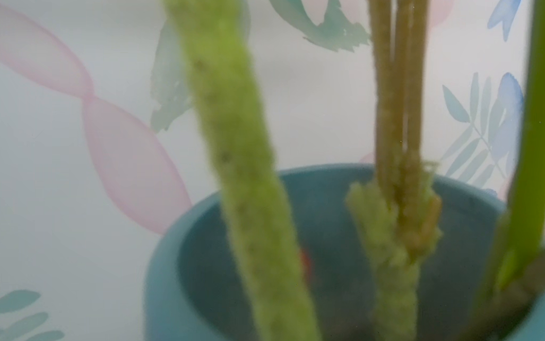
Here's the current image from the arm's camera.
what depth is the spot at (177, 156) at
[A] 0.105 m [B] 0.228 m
B
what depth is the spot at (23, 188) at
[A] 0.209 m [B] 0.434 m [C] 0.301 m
A
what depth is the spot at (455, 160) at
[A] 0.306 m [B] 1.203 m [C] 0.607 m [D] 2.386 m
A
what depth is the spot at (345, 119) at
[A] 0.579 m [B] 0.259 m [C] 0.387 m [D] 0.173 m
B
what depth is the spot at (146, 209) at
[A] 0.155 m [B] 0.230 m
B
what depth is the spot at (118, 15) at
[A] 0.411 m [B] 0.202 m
B
